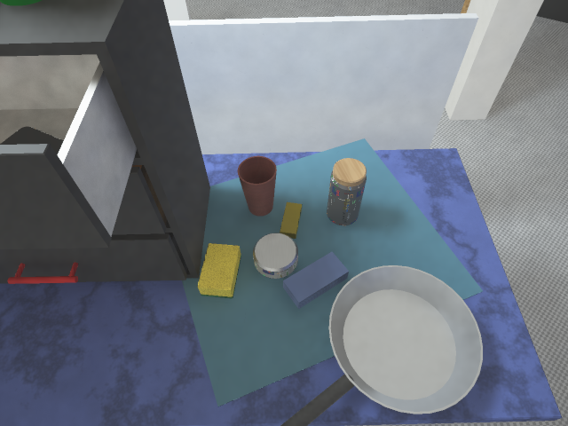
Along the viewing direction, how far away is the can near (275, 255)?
Around 74 centimeters.
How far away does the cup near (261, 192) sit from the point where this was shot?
Around 76 centimeters.
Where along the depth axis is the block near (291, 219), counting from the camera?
Around 81 centimeters.
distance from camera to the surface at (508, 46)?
Around 165 centimeters.
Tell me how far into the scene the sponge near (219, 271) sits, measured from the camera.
Around 72 centimeters.
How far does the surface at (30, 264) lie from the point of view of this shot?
Around 68 centimeters.
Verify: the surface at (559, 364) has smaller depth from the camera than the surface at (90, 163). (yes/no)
No.
